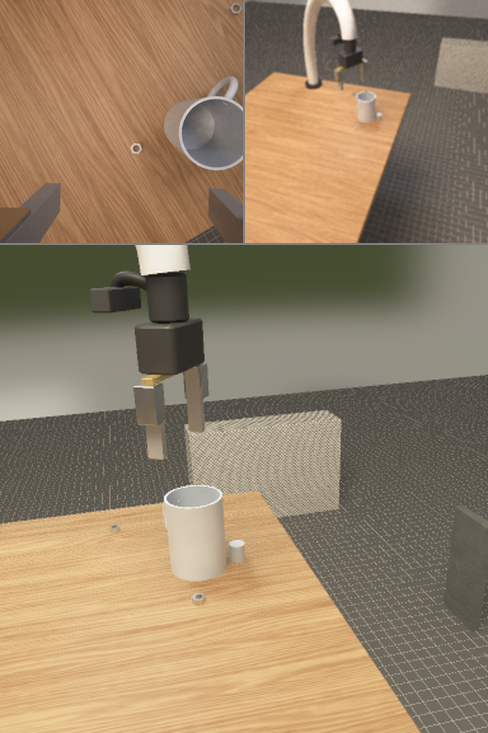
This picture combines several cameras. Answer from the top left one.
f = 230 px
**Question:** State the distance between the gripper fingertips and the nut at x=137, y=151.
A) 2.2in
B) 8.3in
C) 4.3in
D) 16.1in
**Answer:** B) 8.3in

